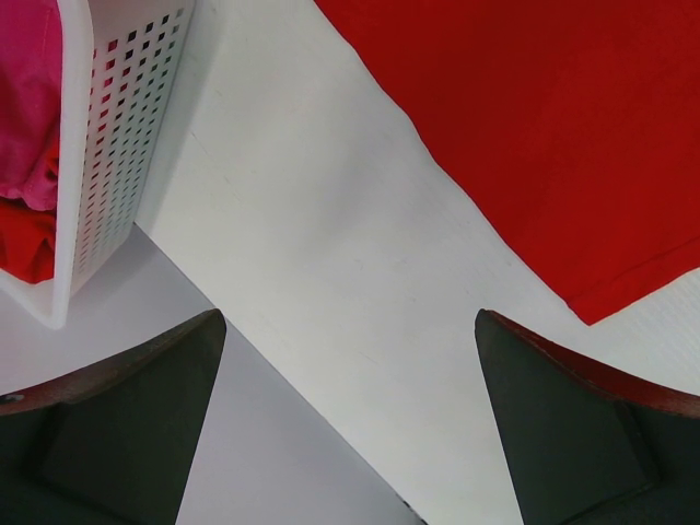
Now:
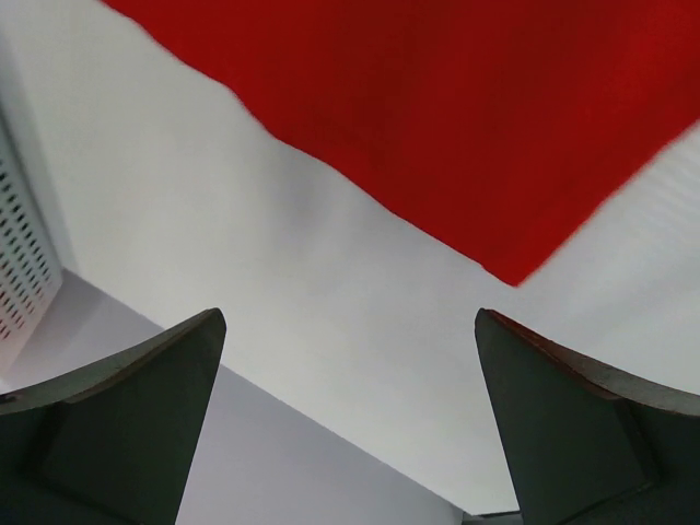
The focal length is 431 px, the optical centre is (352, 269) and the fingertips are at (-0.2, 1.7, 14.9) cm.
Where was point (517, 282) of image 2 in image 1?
[591, 322]
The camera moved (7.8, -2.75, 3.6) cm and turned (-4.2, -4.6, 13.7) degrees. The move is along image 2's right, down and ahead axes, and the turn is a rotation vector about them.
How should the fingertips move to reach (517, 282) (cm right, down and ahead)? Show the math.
In image 1: (591, 322)
Lens distortion: small
With the camera's turn undone = (591, 322) rotated by (4.2, 4.6, -13.7) degrees = (640, 227)
Parallax in x = 640 - 517 = 123 px
Pixels from centre = 640 - 352 = 288 px
Depth = (focal length * move right - pixels from centre * move ahead) / parallax = (431 * 7.8 - 288 * 3.6) / 123 = (3361.8 - 1036.8) / 123 = 2325 / 123 = 18.9 cm
Right of the camera = (x - centre x) * depth / focal length = (517 - 352) * 18.9 / 431 = 7.2 cm
Down from the camera = (y - centre y) * depth / focal length = (282 - 269) * 18.9 / 431 = 0.6 cm
Offset = (right, down, depth) - fingertips = (7.2, 0.6, 18.9) - (-0.2, 1.7, 14.9) = (7.4, -1.1, 4.0) cm
Between the fingers? no
